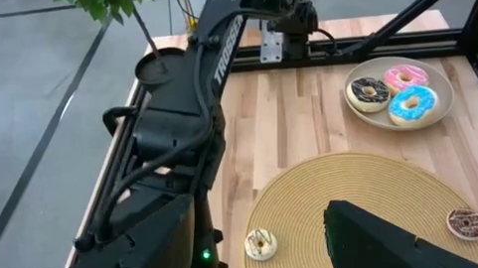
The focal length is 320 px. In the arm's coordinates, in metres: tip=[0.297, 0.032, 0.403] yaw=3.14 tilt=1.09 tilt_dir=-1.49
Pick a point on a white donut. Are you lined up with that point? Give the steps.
White donut: pixel (260, 243)
Spot straight below the gripper: below the image
Error right in the image ≈ -0.027 m
Error up in the image ≈ 0.176 m
Image right, in the arm's axes = (cos(yaw), sin(yaw)) = (cos(3.14), sin(3.14)) = (-1.000, 0.002)
Image up, in the arm's axes = (-sin(yaw), cos(yaw)) = (-0.002, -1.000)
Move = error right × image right + error up × image up = -0.027 × (-1.000, 0.002) + 0.176 × (-0.002, -1.000) = (0.027, -0.176) m
New position = tip + move = (0.297, 0.032) + (0.027, -0.176) = (0.324, -0.144) m
Length of the move = √(0.027² + (-0.176)²) = 0.178 m
Lined up (within 0.02 m)? 0.178 ≥ 0.02, so no
